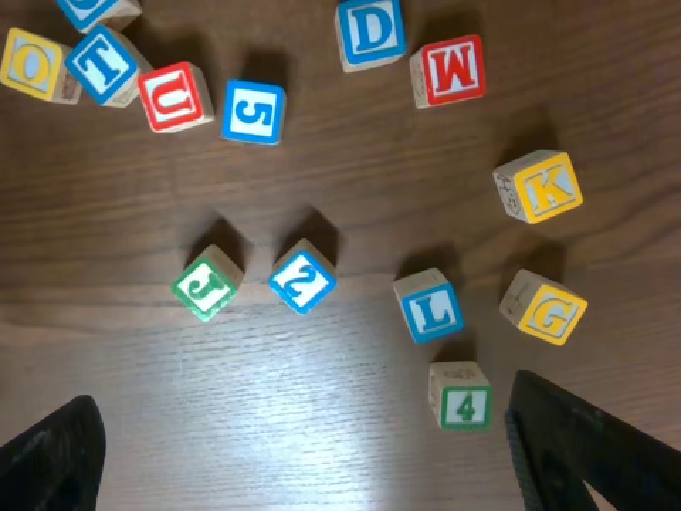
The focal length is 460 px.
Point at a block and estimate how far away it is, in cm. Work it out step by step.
Position in the image: (536, 179)
Edge pixels: (526, 156), (551, 218)
Span in the image = sqrt((551 - 526)**2 + (218 - 156)**2) = 67 px
Real span ~ 3.6 cm
Distance from the camera = focal length * real span / span in the image = 460 * 3.6 / 67 = 24.7 cm
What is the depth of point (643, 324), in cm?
29.2
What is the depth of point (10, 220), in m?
0.297
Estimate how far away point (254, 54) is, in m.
0.264
